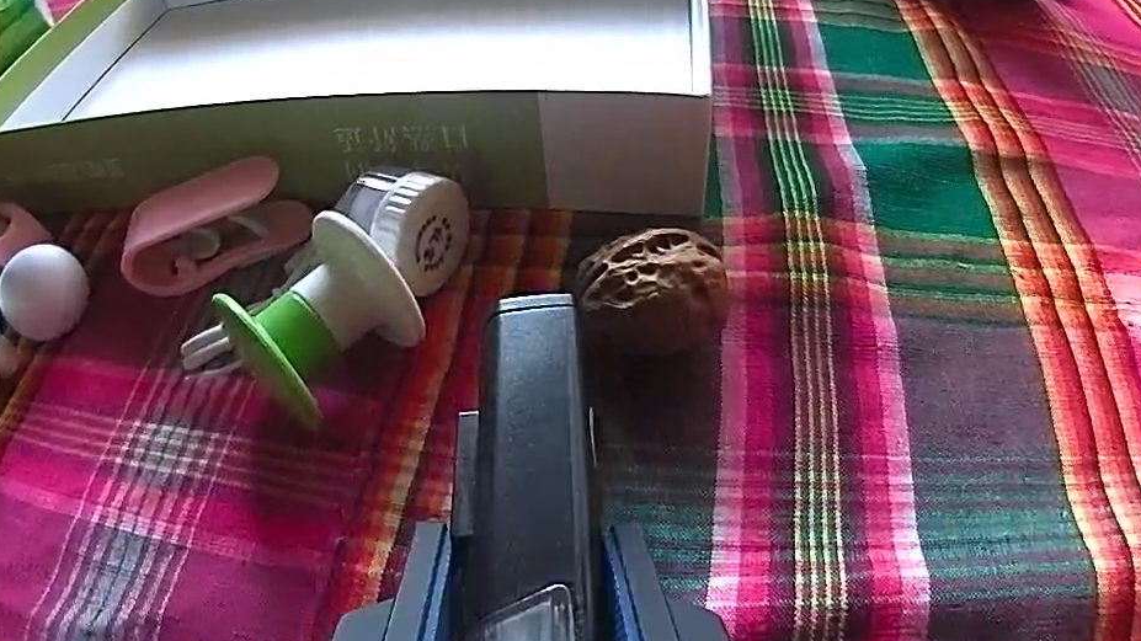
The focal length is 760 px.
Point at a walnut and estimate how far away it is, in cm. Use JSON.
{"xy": [651, 293], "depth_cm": 13.9}
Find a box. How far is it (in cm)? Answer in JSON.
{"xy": [522, 43], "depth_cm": 23.6}
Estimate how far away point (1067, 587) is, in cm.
10.8
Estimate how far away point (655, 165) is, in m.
0.170
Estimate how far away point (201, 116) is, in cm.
17.5
